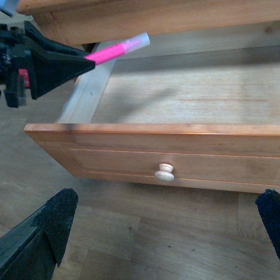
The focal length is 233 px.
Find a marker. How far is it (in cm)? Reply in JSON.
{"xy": [116, 49], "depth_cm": 28.9}
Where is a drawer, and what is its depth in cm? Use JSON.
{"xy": [213, 168], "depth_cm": 29.4}
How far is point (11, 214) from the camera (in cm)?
74.5
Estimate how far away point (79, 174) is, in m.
0.411
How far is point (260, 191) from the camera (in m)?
0.320
